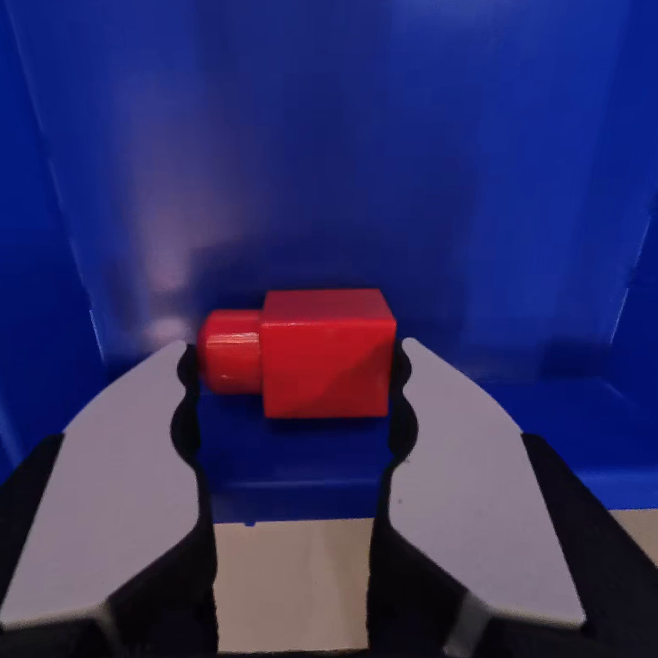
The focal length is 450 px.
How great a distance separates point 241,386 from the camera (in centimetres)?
13.6

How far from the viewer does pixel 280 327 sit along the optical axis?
12.6 centimetres

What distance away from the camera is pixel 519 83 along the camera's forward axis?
0.139 meters

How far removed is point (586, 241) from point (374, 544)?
0.414ft

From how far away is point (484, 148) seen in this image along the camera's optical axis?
0.474 ft

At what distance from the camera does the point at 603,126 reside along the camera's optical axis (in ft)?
0.473

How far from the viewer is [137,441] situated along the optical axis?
3.31 inches

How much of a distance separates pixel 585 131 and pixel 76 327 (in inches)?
6.56

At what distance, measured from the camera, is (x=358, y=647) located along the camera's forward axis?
0.231 m

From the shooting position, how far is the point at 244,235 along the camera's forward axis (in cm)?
14.8

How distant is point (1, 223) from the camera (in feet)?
0.371

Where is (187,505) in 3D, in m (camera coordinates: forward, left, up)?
(0.071, 0.024, -0.030)

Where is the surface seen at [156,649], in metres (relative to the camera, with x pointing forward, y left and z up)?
(0.050, 0.021, -0.040)

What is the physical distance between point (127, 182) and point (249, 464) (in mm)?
93

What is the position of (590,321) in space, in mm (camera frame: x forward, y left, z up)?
(167, -90, 1)
